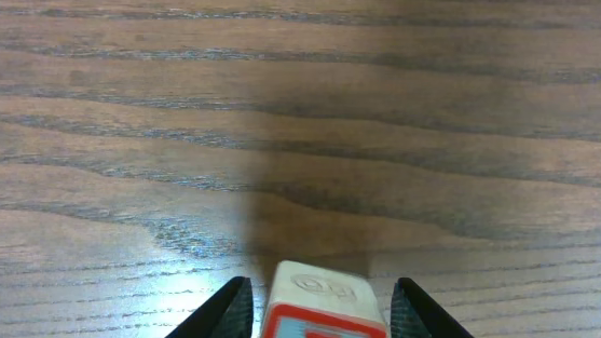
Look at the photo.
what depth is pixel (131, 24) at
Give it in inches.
4.3 inches
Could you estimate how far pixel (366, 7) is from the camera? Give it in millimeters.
108 millimeters
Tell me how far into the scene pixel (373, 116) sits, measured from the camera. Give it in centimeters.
11.0 centimeters
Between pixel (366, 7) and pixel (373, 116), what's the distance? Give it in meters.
0.034 meters
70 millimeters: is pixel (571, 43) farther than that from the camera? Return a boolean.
True
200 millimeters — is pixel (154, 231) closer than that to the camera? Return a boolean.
True
